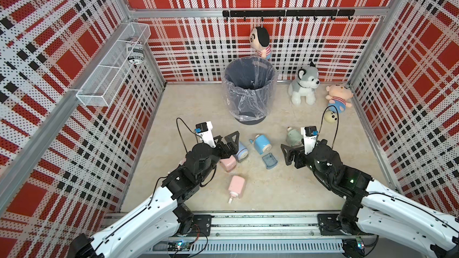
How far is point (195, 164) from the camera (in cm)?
54.5
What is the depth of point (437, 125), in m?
0.715
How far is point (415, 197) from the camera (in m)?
0.807
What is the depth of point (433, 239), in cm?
44.8
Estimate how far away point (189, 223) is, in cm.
66.1
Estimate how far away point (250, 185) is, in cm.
84.5
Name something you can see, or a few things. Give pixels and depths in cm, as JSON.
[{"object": "white wire mesh shelf", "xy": [122, 56], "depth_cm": 81.6}, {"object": "hanging boy doll", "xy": [263, 47], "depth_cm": 94.6}, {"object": "small striped can", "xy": [135, 54], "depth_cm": 77.9}, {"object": "grey white husky plush", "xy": [305, 85], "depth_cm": 102.6}]
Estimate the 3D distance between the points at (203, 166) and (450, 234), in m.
0.586
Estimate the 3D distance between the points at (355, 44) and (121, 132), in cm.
124.3
